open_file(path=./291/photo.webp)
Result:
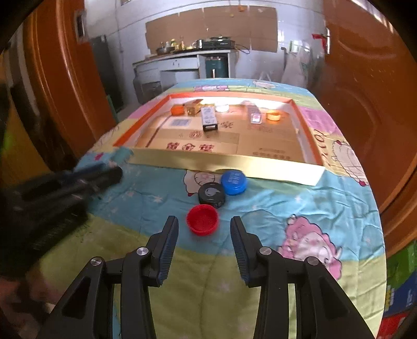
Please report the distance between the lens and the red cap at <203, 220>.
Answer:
about 15.4 cm
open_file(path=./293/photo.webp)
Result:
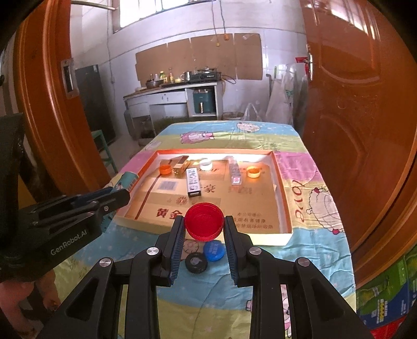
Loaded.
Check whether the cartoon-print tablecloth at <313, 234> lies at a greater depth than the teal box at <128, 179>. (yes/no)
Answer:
yes
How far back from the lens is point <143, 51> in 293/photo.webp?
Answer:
about 168.4 cm
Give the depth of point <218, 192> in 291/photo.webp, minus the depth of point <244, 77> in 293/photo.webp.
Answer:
-153.9 cm
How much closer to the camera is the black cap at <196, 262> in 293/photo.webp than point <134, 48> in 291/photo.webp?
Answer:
153.3 cm
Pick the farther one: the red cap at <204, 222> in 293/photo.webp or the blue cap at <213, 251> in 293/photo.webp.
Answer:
the blue cap
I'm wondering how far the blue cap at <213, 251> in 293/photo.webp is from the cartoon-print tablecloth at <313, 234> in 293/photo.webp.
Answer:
about 16.2 cm
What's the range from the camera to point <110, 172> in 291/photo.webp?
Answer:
about 12.9 cm
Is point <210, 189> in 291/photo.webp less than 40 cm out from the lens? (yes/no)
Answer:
yes
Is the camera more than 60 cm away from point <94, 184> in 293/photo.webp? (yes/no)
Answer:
no
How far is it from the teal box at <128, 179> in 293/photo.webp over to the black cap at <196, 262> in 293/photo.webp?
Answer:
about 13.7 cm
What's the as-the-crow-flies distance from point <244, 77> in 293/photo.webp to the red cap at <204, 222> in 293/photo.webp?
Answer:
about 211.9 cm
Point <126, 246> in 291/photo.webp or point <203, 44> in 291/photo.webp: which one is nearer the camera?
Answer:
point <126, 246> in 291/photo.webp
